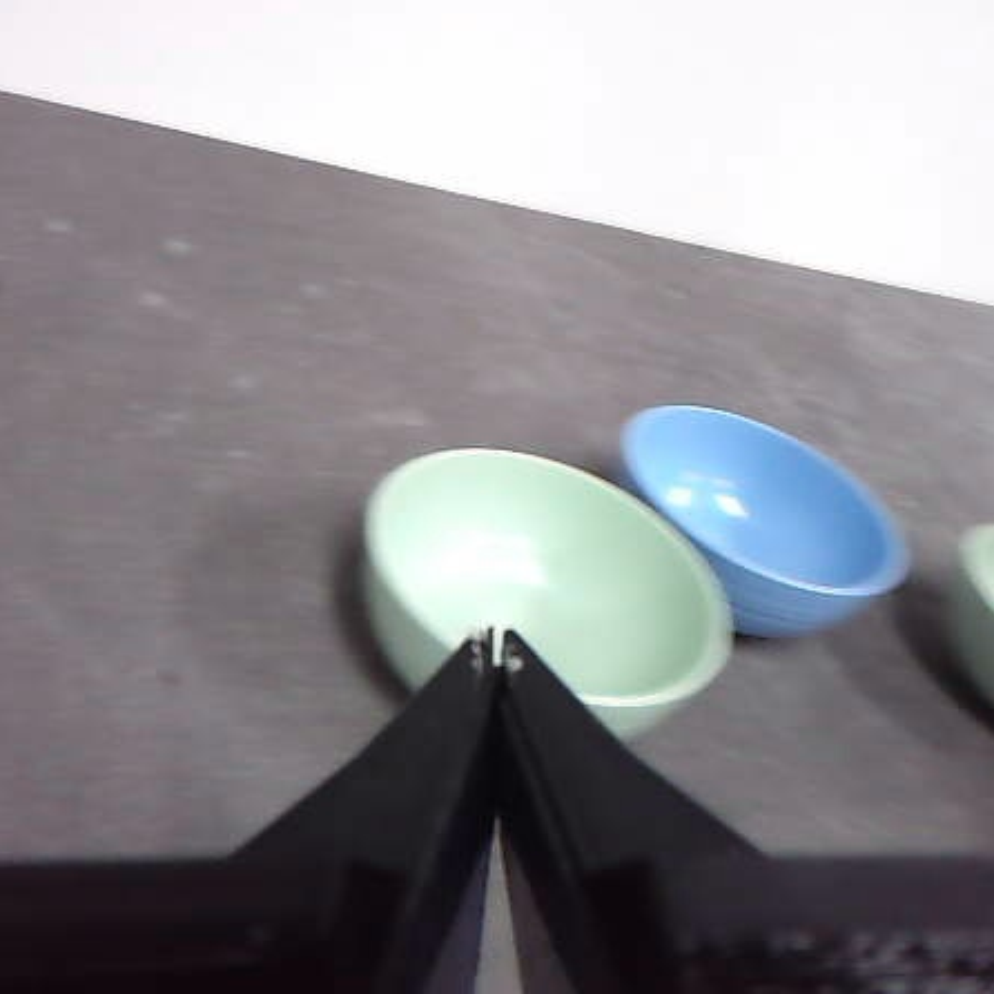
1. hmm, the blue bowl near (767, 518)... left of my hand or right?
Right
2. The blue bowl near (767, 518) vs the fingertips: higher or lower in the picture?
Higher
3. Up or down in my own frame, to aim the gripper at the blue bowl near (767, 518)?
Down
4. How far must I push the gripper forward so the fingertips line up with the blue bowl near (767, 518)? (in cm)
37.1 cm
